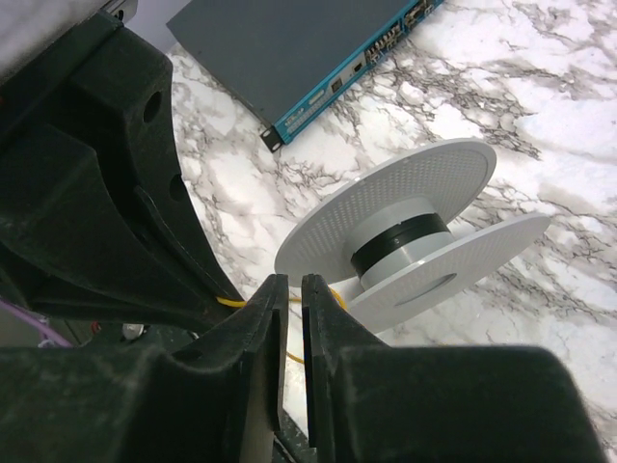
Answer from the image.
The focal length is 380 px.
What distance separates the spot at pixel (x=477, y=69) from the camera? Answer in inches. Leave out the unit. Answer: 17.8
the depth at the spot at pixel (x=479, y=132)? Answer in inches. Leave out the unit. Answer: 16.9
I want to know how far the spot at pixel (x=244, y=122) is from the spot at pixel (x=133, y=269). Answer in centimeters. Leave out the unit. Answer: 45.6
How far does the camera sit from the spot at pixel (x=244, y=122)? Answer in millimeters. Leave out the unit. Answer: 528
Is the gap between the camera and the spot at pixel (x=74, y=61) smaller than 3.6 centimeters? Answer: no
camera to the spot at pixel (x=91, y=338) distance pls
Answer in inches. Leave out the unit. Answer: 19.1
